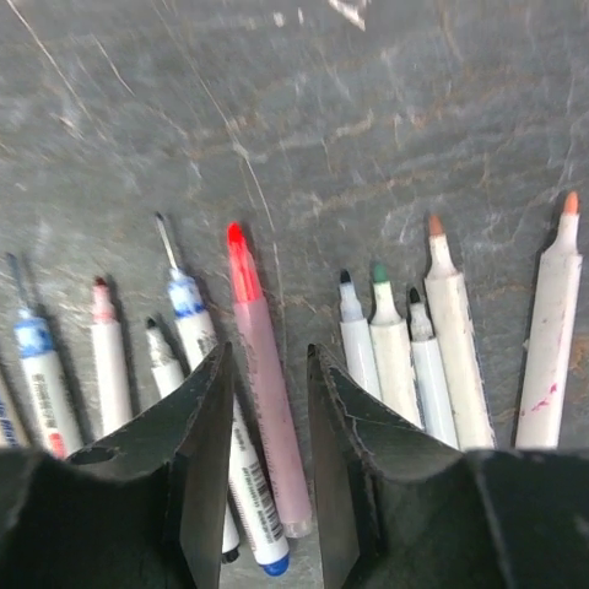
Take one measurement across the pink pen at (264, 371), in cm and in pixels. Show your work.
Real size ≈ 10.8 cm
Edges: (233, 222), (300, 537)
Size in the image = sqrt((300 - 233)^2 + (537 - 222)^2) = 322 px
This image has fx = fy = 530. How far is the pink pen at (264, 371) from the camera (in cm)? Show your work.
Distance = focal length * real size / size in the image = 530 * 10.8 / 322 = 17.8 cm
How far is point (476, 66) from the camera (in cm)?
17.6
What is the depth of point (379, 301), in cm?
17.6
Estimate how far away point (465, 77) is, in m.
0.176
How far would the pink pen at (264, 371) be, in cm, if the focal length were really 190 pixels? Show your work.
Distance = focal length * real size / size in the image = 190 * 10.8 / 322 = 6.4 cm
